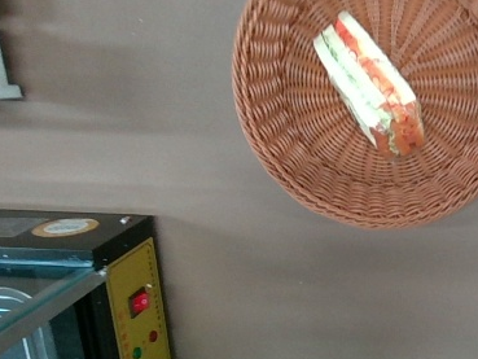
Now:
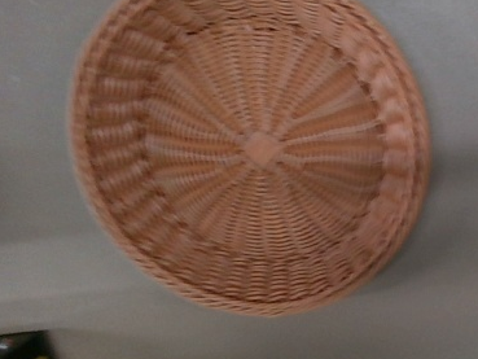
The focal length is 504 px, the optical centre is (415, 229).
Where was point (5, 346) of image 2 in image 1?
[125, 221]
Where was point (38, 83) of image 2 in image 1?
out of view
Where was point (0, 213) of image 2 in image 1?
[141, 105]
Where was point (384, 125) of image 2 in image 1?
out of view
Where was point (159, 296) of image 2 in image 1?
[262, 200]
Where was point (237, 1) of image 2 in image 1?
out of view
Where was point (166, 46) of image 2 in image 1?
out of view
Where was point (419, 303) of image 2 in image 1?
out of view
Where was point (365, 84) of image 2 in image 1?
out of view
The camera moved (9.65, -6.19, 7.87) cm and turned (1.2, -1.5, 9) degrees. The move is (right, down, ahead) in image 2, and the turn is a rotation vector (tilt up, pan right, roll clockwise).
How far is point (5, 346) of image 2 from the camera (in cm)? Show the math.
Same point in image 1: (125, 221)
Lens distortion: small
Without the rotation = (125, 221) rotated by (-1.2, 1.5, -9) degrees = (145, 275)
Disparity in x = 145 - 5 = 140 px
Pixels from centre = 145 - 415 = -270 px
Depth = (focal length * move right - pixels from centre * move ahead) / disparity = (504 * 9.65 - (-270) * 7.87) / 140 = (4863.6 - (-2124.9)) / 140 = 6988.5 / 140 = 49.9 cm
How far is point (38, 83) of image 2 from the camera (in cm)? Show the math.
Same point in image 1: out of view, so can't triangulate
Depth by eye ~ 44.7 cm
